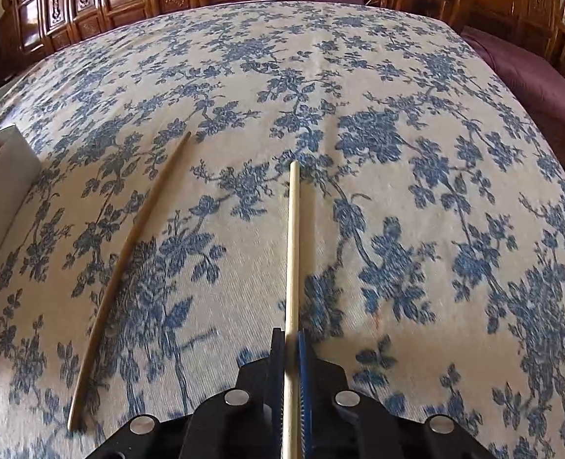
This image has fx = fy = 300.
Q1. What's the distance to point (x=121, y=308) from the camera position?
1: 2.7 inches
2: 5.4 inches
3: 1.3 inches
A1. 2: 5.4 inches

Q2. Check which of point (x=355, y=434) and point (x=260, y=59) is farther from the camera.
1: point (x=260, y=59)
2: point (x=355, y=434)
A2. 1: point (x=260, y=59)

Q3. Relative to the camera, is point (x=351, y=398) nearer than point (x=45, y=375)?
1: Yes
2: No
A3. 1: Yes

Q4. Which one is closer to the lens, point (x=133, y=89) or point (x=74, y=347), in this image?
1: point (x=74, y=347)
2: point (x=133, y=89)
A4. 1: point (x=74, y=347)

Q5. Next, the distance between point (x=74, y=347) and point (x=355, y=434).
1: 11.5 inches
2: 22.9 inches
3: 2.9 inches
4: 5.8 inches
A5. 4: 5.8 inches

